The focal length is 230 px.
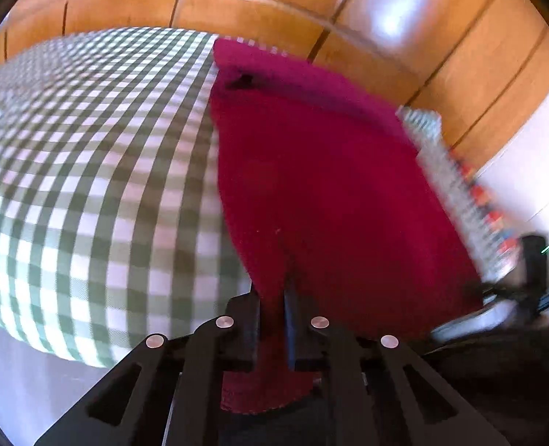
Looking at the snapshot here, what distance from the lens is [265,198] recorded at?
150mm

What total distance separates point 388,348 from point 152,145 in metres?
0.214

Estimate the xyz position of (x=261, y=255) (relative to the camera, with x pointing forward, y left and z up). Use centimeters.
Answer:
(11.8, 0.7, -1.7)

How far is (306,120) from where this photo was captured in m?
0.236

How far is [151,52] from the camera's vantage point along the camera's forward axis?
26.7 centimetres

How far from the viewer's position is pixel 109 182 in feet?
0.448

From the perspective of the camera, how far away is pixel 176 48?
0.299 meters

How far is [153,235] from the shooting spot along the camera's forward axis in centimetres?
13.4

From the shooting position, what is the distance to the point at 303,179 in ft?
0.580

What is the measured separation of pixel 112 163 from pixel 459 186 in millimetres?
795

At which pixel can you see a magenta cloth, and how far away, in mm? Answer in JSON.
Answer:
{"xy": [320, 184], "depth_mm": 180}

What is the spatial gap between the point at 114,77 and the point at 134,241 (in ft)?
0.884

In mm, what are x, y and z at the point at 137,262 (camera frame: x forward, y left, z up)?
(121, 86, -25)

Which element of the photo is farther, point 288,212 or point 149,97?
point 149,97

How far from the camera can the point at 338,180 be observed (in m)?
0.192

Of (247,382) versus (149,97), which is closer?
(247,382)

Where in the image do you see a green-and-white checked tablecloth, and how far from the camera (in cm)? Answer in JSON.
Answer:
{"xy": [89, 155], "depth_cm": 14.0}

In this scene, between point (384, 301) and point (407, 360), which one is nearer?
point (407, 360)

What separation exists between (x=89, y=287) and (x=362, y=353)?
149 millimetres
